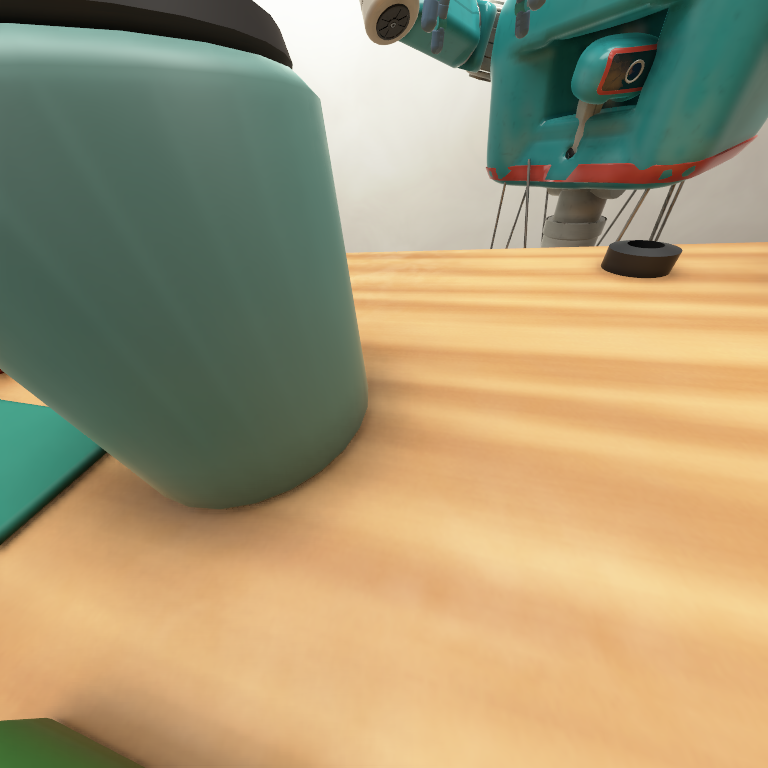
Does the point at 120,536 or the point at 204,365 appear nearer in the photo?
the point at 204,365

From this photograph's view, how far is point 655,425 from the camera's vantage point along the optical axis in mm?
165

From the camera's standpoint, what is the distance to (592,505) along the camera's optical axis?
13.3 centimetres

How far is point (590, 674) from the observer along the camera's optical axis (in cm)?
9.2

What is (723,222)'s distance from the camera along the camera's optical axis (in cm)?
111.5

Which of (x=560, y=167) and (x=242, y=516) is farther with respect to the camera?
(x=560, y=167)

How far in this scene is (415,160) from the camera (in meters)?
1.21

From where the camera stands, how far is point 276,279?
0.308ft

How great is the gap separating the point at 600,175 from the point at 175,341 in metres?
0.72

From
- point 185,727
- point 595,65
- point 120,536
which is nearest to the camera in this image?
point 185,727

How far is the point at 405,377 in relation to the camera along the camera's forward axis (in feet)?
0.72

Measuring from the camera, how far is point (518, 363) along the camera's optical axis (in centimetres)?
22.1

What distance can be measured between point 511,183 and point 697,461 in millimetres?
727

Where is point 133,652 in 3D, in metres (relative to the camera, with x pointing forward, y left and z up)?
(0.107, 0.099, -0.106)

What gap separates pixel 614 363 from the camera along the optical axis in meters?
0.21

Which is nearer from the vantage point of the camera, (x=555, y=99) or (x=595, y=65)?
(x=595, y=65)

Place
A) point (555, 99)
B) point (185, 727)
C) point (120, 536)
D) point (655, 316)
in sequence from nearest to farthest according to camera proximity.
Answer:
point (185, 727) < point (120, 536) < point (655, 316) < point (555, 99)

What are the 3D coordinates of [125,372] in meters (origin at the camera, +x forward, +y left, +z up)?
(0.085, 0.082, 0.004)

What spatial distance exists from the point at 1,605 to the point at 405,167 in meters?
1.58

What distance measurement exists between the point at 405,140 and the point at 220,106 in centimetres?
148.6

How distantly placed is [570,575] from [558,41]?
0.83 m

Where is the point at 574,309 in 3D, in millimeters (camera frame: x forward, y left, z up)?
(278, -197, 77)

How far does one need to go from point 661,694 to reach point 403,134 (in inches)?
62.51
